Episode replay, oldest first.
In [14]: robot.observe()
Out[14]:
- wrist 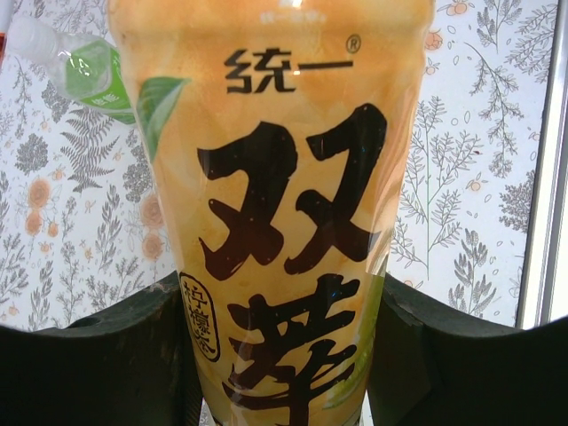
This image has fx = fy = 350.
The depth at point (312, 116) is 6.3 cm.
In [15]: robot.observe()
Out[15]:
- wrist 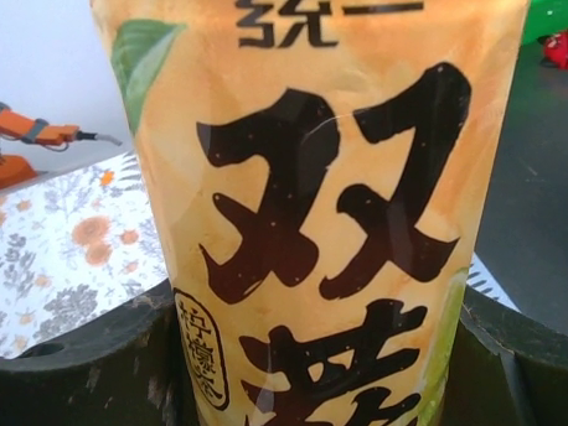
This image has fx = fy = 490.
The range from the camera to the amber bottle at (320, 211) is 6.2 cm.
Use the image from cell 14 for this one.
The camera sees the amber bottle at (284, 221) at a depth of 7.1 cm.
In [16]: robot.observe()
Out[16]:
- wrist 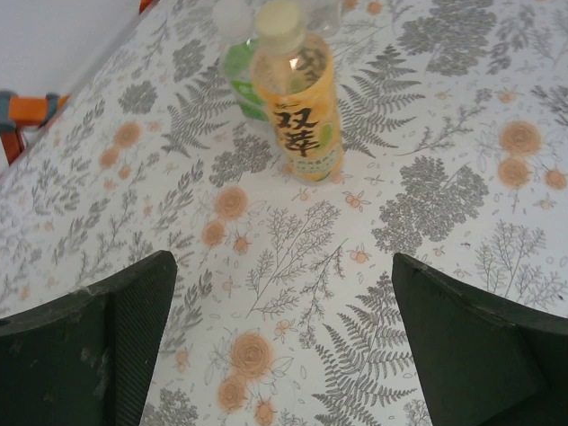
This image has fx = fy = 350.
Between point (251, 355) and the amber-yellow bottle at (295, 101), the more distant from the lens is point (251, 355).
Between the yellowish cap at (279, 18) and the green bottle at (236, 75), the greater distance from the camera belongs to the green bottle.
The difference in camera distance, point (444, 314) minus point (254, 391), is -25.0 cm.
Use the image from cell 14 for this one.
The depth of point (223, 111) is 6.3 cm.
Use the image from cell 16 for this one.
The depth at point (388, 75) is 43.2 cm.
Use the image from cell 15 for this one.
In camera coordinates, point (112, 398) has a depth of 7.0 cm.
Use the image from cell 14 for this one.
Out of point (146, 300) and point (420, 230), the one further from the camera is point (420, 230).
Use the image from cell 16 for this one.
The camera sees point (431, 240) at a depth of 36.3 cm.
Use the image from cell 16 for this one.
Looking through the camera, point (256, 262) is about 39.4 cm away.
